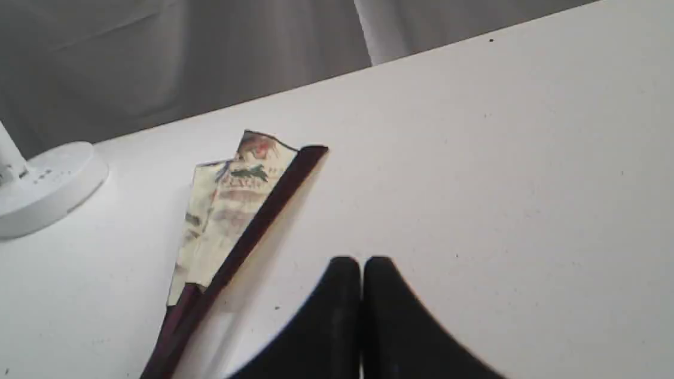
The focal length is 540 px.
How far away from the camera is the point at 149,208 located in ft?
1.91

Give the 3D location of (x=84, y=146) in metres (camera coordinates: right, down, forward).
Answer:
(-0.321, -0.056, 0.704)

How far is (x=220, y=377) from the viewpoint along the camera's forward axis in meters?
0.36

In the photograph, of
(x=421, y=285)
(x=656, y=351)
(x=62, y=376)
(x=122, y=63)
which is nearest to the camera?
(x=656, y=351)

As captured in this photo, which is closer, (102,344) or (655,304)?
(655,304)

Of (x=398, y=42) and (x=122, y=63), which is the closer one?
(x=398, y=42)

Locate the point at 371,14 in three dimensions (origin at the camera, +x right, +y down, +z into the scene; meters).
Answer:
(0.068, -0.346, 1.046)

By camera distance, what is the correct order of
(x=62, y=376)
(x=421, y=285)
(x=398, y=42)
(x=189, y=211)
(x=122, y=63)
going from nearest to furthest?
(x=421, y=285) < (x=62, y=376) < (x=189, y=211) < (x=398, y=42) < (x=122, y=63)

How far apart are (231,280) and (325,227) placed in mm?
85

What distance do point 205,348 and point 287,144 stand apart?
253mm

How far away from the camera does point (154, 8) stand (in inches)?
52.63

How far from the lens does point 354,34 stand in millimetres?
1089

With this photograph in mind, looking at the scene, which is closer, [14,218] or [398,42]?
[14,218]

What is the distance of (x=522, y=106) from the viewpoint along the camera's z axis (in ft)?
1.59

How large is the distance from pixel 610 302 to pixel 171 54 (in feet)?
4.21

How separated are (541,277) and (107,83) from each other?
1391 millimetres

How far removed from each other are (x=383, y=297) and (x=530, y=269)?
10.76 inches

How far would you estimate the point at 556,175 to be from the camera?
0.40 m

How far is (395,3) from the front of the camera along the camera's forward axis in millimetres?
1012

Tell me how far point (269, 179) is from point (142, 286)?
144 mm

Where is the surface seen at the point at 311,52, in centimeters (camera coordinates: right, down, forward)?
(-5.5, -29.8, 116.3)

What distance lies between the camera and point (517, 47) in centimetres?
57.5

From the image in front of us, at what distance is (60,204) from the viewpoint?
635 millimetres
